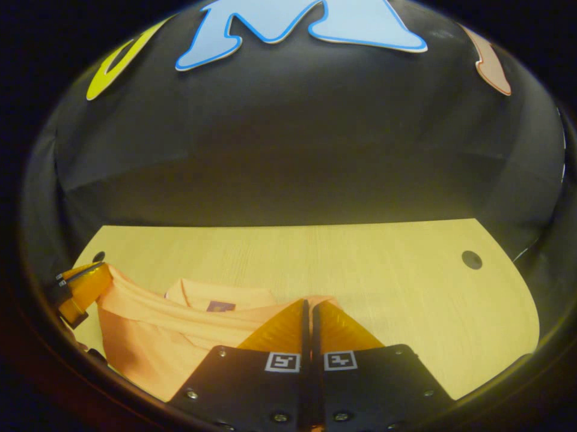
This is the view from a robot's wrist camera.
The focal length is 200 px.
[request] Estimate how far from the lens the spot at pixel <299, 90> is.
[reply] 7.6 inches
[request] how far the spot at pixel <268, 251> from the spot at pixel <333, 333>
[reply] 9.3 inches
[request] Find the real distance, not the image one, between the spot at pixel <211, 158> and the spot at pixel <168, 289>.
[reply] 9.3 inches
